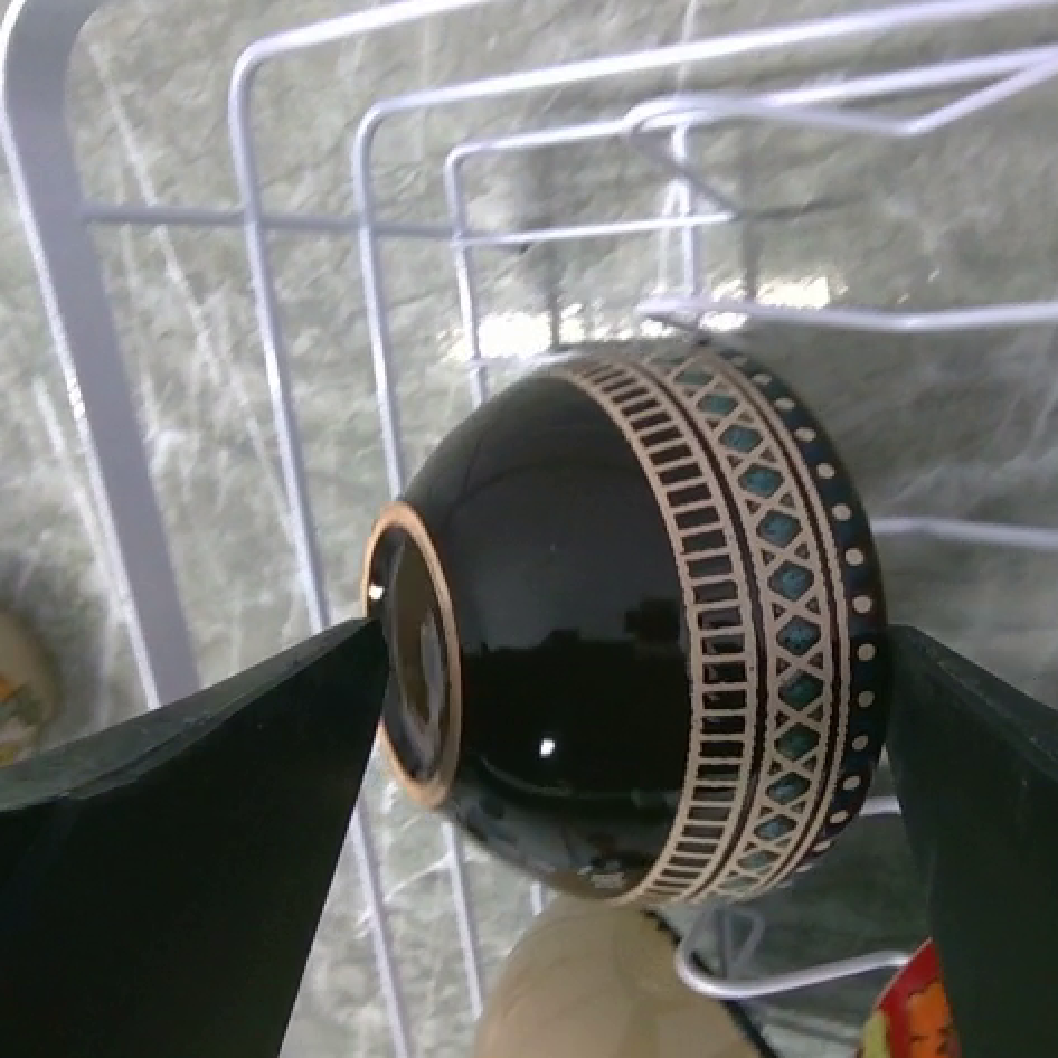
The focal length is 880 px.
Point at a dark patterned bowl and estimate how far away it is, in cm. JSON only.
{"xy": [622, 582], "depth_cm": 12.4}
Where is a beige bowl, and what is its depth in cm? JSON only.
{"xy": [587, 996], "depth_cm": 17.9}
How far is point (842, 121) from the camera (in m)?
0.196
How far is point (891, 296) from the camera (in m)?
0.203
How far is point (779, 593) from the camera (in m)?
0.125
